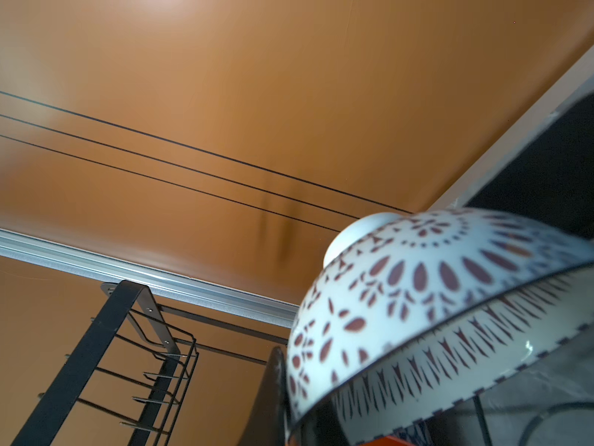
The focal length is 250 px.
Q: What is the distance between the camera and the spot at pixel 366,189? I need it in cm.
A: 28.8 cm
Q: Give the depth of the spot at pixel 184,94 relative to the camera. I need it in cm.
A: 23.3 cm
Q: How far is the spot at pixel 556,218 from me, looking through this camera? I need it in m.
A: 0.100 m
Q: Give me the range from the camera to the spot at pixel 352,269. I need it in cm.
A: 7.1 cm
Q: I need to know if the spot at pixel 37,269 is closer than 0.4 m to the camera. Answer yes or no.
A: no
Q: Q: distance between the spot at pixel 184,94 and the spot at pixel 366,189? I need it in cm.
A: 20.9 cm
